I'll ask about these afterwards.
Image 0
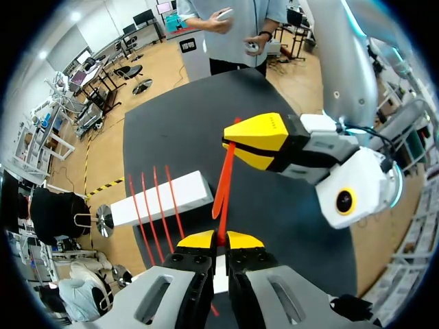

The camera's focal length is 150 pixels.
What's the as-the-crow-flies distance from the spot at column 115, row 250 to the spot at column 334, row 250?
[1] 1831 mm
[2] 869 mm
[1] 1831 mm
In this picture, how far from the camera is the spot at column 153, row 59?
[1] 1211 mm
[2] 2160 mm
[2] 2160 mm
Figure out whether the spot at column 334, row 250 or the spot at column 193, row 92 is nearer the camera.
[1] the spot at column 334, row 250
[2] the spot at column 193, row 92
[1] the spot at column 334, row 250
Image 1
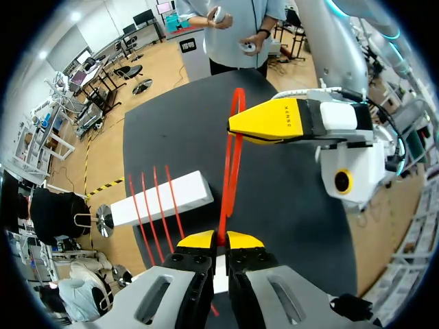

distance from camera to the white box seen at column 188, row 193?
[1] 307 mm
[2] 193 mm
[1] 307 mm
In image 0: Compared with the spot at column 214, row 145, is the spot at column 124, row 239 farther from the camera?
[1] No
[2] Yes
[2] Yes
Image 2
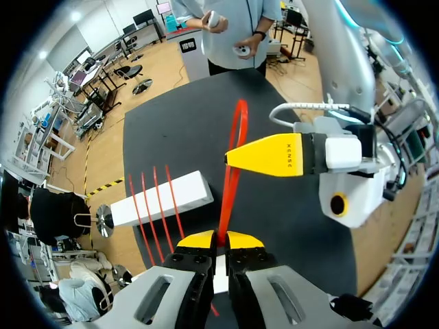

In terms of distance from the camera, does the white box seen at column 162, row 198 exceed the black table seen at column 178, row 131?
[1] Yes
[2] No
[2] No
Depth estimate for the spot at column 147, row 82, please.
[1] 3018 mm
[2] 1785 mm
[2] 1785 mm
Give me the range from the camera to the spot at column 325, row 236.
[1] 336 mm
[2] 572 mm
[1] 336 mm
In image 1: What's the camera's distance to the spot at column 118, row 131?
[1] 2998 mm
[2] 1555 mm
[2] 1555 mm
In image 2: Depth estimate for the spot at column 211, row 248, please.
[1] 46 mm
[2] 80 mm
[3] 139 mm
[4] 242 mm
[2] 80 mm
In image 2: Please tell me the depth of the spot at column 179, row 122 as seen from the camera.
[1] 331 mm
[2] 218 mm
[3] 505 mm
[3] 505 mm
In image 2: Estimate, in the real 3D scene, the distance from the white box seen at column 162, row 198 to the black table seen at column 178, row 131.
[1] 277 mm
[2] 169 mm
[1] 277 mm
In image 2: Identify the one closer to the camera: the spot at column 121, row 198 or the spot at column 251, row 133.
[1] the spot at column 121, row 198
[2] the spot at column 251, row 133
[2] the spot at column 251, row 133
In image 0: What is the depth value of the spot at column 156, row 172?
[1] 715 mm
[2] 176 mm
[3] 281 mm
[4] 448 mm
[4] 448 mm
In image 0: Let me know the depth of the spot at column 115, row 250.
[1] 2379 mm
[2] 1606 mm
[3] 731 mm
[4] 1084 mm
[4] 1084 mm
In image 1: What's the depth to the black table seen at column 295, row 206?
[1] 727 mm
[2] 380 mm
[2] 380 mm
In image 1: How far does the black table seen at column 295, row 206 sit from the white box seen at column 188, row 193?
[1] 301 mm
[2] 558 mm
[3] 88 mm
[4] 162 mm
[1] 301 mm
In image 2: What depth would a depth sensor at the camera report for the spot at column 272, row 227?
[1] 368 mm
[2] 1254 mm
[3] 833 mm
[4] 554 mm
[1] 368 mm
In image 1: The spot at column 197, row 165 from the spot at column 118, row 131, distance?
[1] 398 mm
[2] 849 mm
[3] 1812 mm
[3] 1812 mm
